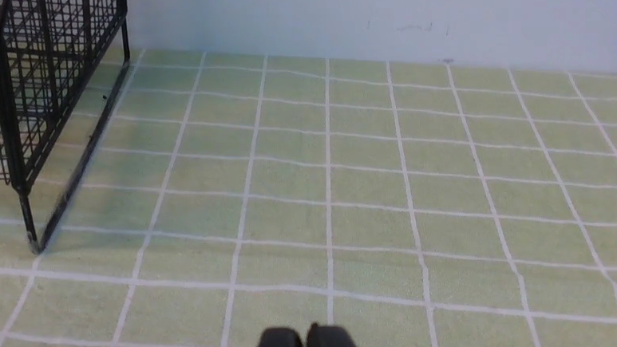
shallower of the surface at (x=246, y=8) and the surface at (x=287, y=184):
surface at (x=287, y=184)
the surface at (x=136, y=290) depth estimate (m):
0.361
the surface at (x=327, y=199) camera depth (m):
0.440
point-to-point distance the surface at (x=287, y=184)–the surface at (x=497, y=235) (m):
0.128
estimated 3D distance, the surface at (x=307, y=69) to the surface at (x=327, y=199) (m):
0.170
